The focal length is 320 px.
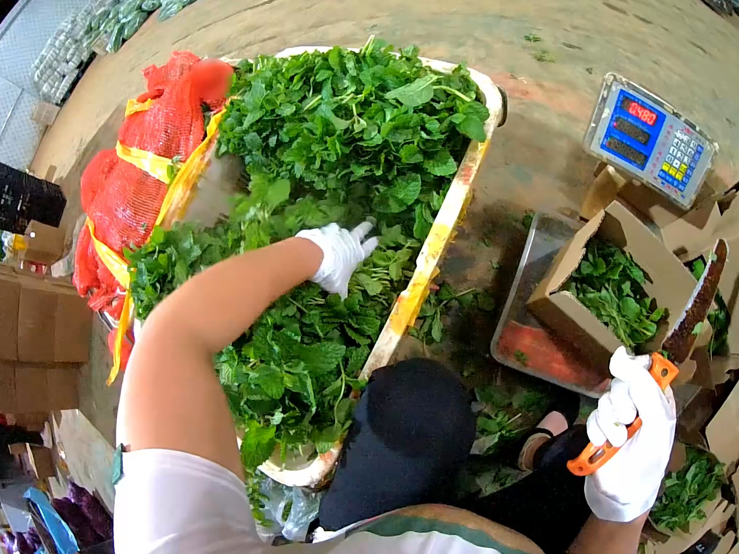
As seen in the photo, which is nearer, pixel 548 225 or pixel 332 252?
pixel 332 252

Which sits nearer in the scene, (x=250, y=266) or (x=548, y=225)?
(x=250, y=266)

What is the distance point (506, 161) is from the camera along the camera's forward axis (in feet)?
2.267

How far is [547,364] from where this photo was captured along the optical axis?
1.713 ft

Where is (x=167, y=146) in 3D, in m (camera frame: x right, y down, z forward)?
(-0.412, -0.266, 0.505)

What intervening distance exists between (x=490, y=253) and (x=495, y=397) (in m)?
0.322

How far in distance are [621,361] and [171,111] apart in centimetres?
77.9

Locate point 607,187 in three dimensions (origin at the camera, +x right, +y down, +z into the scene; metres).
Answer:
(0.493, -0.190, 0.501)

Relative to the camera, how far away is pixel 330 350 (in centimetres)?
34.7

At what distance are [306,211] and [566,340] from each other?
516 millimetres

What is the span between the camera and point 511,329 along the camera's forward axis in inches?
21.89

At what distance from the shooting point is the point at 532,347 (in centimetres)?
53.6

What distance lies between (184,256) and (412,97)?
41.0cm

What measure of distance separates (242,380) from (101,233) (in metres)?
0.551

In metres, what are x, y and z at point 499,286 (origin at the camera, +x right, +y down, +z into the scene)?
(0.286, 0.019, 0.655)

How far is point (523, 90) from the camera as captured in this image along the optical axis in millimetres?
723

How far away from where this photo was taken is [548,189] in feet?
2.166

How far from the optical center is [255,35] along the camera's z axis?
104.9 centimetres

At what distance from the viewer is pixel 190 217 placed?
524 mm

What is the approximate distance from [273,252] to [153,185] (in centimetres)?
42.4
